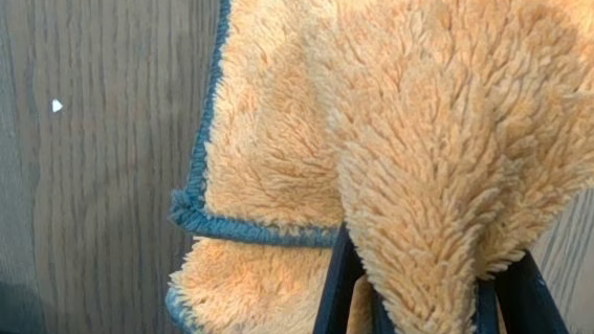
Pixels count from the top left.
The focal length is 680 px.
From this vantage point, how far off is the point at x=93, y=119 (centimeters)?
around 46.1cm

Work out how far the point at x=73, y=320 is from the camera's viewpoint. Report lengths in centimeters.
around 51.5cm

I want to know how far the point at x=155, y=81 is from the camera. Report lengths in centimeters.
around 44.7cm

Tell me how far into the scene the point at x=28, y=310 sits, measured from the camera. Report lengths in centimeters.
around 51.7cm

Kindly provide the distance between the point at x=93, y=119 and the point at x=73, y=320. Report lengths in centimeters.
around 16.0cm

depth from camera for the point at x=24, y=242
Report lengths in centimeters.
around 49.9cm

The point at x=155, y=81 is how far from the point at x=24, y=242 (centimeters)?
around 16.0cm

